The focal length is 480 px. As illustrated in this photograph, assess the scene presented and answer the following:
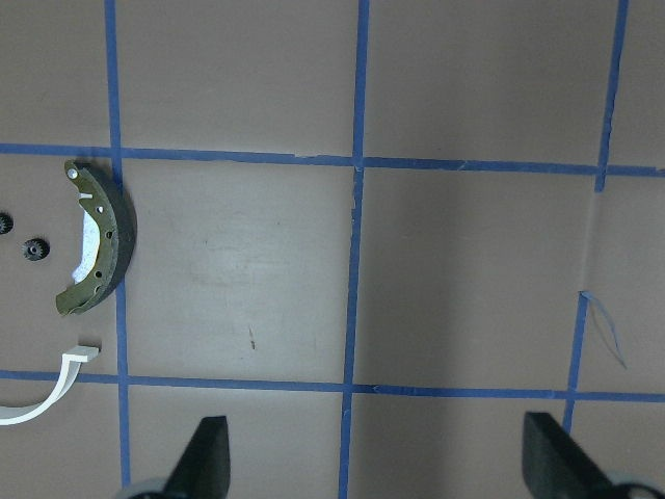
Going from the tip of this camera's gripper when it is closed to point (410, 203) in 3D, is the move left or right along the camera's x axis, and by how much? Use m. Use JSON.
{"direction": "right", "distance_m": 0.063}

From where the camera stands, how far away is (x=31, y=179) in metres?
0.480

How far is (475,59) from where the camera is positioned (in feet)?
1.507

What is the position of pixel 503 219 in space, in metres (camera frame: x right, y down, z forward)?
(0.169, -0.032, 0.485)

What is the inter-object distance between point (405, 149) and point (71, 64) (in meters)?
0.332

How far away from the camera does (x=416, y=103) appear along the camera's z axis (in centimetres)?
46.6

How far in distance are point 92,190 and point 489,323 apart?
418 millimetres

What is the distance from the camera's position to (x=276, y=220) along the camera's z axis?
0.486 metres

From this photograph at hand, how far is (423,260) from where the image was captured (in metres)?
0.493

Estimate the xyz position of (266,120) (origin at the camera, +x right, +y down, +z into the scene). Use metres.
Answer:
(-0.067, -0.128, 0.469)

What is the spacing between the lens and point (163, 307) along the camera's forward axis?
0.502 metres

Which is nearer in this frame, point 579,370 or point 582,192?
point 582,192

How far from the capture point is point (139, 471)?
0.534 m

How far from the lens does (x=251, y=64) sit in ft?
1.512

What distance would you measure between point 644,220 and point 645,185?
36mm

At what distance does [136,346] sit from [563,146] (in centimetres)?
48.1

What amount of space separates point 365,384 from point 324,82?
0.312 m

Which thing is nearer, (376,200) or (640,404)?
(376,200)

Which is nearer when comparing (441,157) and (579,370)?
(441,157)

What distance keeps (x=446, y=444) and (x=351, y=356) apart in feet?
0.477

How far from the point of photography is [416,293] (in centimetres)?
49.9

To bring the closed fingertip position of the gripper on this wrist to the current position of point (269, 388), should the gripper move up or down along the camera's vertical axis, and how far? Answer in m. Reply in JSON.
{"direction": "down", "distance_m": 0.089}

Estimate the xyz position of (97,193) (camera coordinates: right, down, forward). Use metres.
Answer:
(-0.229, -0.055, 0.462)

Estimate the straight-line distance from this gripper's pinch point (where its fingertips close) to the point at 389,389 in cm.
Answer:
37.1

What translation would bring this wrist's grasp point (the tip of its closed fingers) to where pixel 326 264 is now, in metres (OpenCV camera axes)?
(-0.021, -0.044, 0.333)
